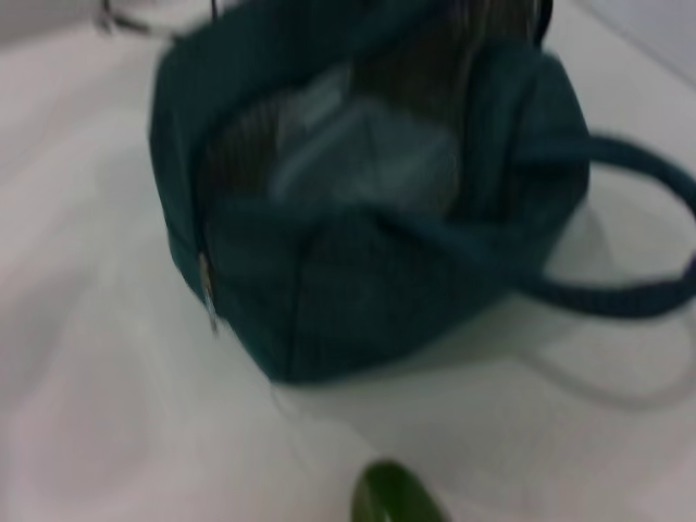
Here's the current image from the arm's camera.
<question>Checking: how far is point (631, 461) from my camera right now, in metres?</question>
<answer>0.359 m</answer>
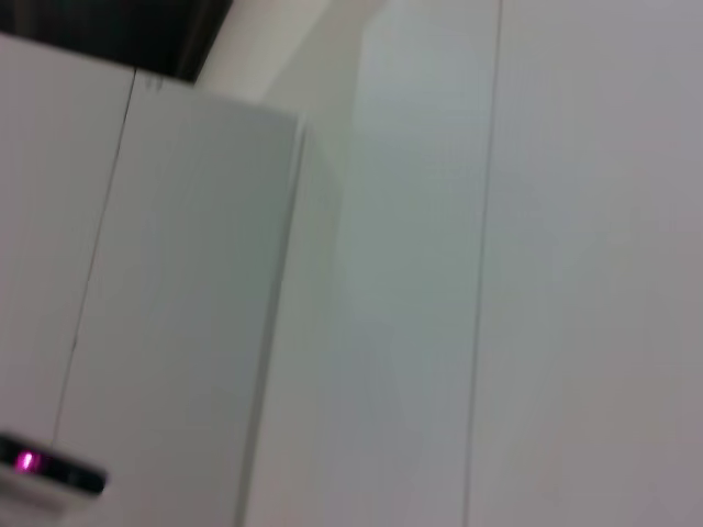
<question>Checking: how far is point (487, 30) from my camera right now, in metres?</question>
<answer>0.685 m</answer>
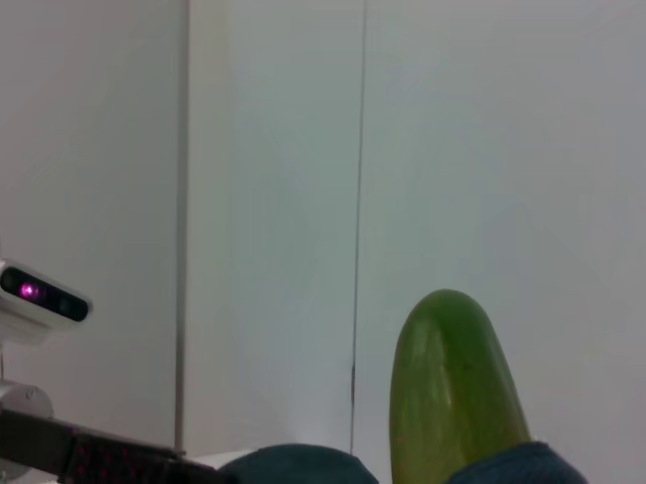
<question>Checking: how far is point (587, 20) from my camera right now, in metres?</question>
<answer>0.362 m</answer>
